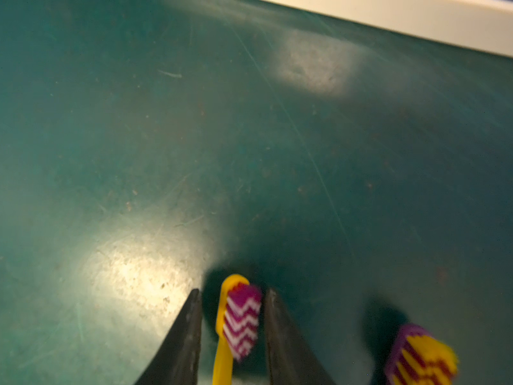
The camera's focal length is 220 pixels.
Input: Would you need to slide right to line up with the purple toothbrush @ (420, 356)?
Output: yep
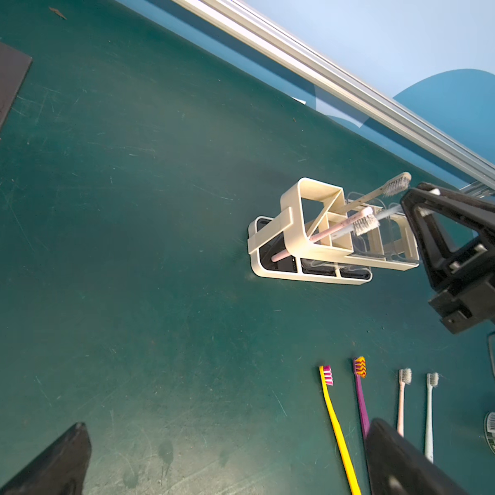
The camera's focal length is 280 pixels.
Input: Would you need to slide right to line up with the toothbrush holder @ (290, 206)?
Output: yep
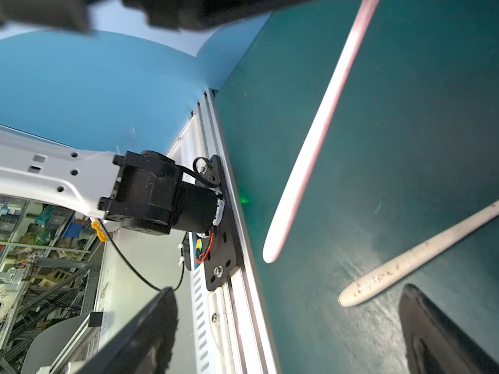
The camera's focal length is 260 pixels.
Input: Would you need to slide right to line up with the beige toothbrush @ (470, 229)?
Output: yep
